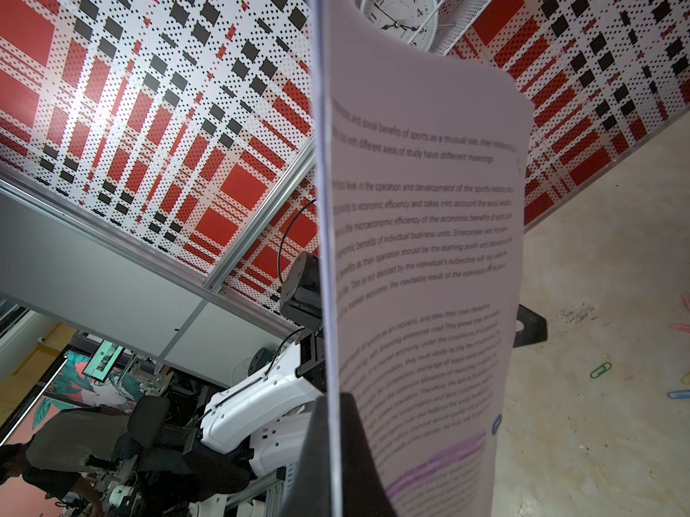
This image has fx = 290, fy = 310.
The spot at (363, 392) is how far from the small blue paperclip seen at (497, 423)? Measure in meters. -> 0.114
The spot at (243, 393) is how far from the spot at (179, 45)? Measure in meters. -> 0.496
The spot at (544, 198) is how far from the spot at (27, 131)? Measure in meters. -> 1.005
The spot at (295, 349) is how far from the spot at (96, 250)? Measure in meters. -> 0.594
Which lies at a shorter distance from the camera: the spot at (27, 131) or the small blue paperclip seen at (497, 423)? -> small blue paperclip seen at (497, 423)
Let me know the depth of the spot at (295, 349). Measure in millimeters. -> 380
